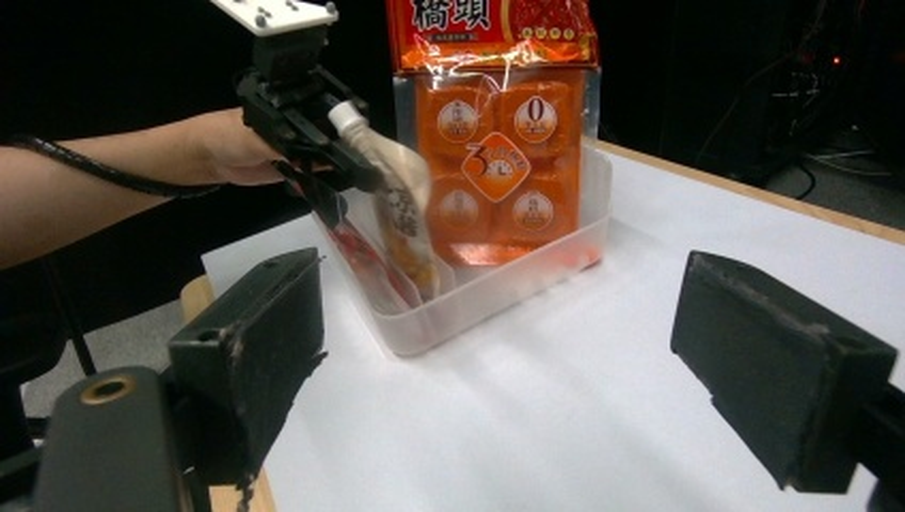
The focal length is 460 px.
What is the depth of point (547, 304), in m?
0.39
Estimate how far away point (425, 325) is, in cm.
34.4
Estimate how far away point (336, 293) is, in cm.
44.9
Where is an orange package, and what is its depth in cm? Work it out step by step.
Location: (494, 58)
Endpoints: (413, 133), (594, 133)
Span in the image = 594 - 413 = 181 px
Physical span: about 16.1 cm
Distance = focal length * physical span / span in the image = 460 * 16.1 / 181 = 40.9 cm
